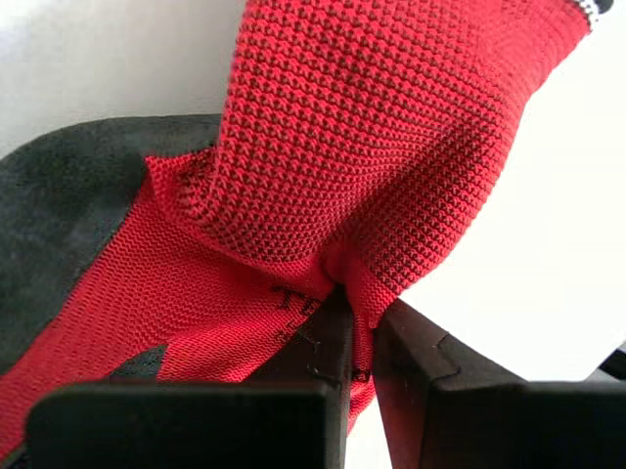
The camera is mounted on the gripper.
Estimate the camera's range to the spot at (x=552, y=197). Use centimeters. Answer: 18.3
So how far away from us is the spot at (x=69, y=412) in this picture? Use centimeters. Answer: 3.5
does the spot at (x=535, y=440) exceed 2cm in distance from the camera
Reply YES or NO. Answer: YES
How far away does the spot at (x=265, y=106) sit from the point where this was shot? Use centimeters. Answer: 7.5
